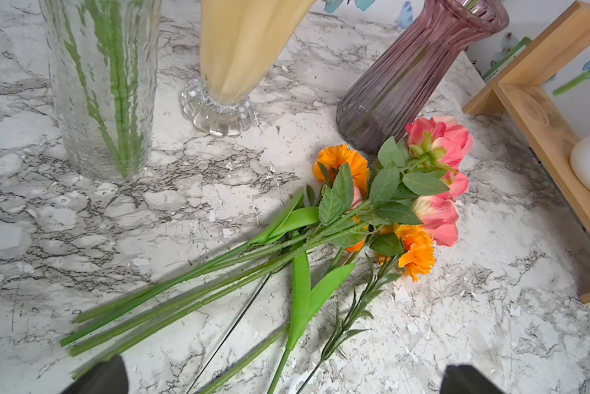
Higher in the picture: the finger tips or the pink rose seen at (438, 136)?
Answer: the pink rose seen at (438, 136)
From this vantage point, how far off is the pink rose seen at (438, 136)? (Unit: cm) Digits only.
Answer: 42.5
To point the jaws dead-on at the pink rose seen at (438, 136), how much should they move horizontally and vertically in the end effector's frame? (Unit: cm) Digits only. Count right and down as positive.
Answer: [19.5, 5.3]
